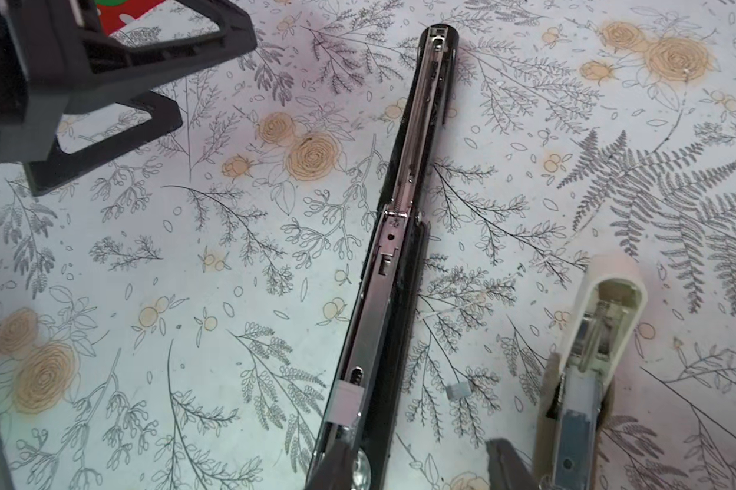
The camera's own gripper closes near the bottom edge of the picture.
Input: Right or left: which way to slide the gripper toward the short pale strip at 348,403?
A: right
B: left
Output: B
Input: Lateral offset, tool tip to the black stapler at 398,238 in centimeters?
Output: Left: 1.0 cm.
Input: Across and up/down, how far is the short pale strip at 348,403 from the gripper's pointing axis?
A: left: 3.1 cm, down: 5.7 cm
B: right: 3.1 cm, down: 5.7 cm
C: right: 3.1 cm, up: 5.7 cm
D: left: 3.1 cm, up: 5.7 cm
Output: A
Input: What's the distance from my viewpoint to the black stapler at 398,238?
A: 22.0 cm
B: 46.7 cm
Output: A
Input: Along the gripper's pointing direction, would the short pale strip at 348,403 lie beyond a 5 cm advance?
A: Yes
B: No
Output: A
